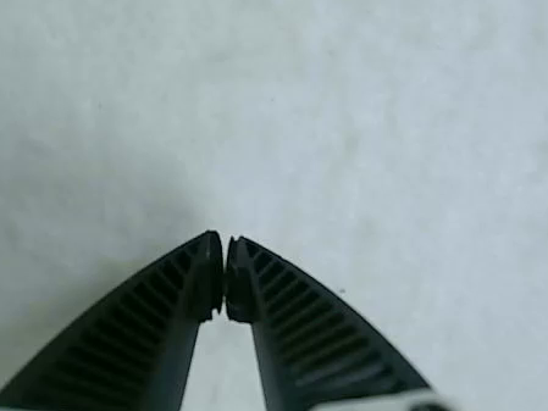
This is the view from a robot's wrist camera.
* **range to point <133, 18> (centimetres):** 14.2
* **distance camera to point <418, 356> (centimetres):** 17.8
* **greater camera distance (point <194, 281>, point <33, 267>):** point <33, 267>
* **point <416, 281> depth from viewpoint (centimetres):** 17.4
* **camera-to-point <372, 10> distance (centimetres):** 16.0
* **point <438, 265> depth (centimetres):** 17.6
